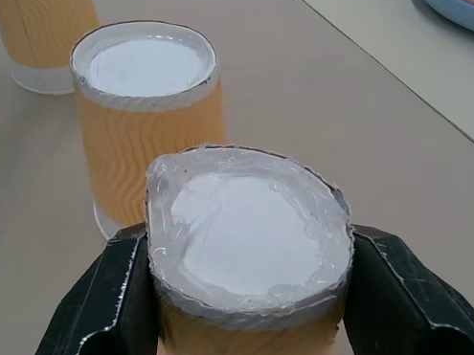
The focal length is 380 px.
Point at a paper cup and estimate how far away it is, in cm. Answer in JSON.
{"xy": [148, 91], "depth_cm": 14.0}
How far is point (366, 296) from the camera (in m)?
0.08
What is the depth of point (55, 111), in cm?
23.9
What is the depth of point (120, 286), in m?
0.07
